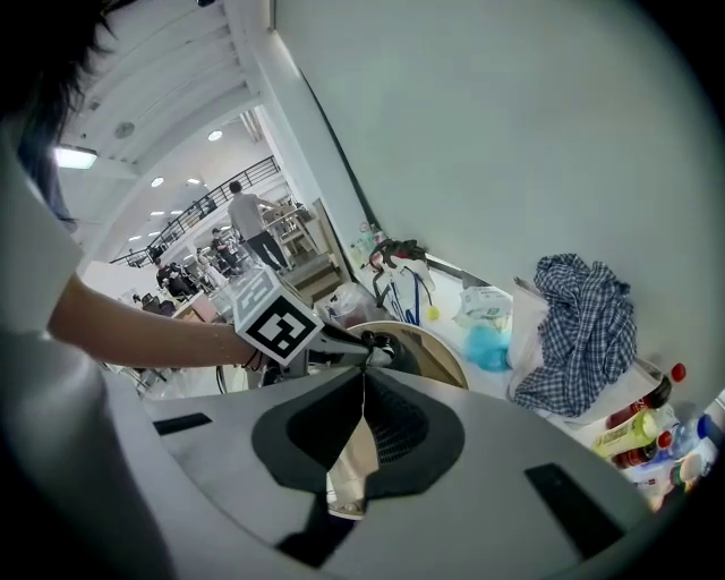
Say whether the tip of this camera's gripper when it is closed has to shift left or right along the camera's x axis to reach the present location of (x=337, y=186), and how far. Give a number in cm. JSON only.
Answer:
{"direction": "left", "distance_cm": 19.3}

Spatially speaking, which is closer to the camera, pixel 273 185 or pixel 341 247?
pixel 341 247

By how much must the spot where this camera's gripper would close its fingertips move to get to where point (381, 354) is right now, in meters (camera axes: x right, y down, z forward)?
(0.039, 0.074, 0.196)

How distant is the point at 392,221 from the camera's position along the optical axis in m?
0.997

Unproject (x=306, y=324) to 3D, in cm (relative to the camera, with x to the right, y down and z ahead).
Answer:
(-6.1, 4.1, 17.4)

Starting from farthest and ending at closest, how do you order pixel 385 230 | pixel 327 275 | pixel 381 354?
pixel 327 275 > pixel 385 230 > pixel 381 354

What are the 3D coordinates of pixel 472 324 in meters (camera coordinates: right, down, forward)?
(0.361, 0.129, 0.505)

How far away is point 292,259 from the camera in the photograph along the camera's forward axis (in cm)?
291.2

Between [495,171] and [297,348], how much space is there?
51.8 centimetres

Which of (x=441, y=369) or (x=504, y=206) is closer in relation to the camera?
(x=504, y=206)

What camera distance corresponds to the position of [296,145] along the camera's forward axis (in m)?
1.032

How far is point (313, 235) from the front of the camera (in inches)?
94.68

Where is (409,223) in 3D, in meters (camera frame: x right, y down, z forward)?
(0.232, -0.316, 0.828)

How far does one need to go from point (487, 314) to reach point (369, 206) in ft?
3.492

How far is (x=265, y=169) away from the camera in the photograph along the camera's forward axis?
204.12 inches

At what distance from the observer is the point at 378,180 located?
0.860 metres

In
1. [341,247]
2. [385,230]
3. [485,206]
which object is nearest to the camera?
[485,206]

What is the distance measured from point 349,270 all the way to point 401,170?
1315 millimetres

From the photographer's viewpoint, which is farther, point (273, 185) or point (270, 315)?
point (273, 185)

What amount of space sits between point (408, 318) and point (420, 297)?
137 mm

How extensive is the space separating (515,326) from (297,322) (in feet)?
1.600

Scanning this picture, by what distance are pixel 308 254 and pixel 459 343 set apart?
9.111 feet

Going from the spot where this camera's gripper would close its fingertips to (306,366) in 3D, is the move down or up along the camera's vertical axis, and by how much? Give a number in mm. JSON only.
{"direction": "down", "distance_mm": 50}

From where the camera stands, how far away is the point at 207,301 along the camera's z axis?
2.001 meters

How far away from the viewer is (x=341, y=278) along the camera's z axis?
6.829 ft

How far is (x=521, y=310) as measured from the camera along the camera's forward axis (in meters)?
0.312

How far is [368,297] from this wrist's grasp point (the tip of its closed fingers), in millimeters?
1117
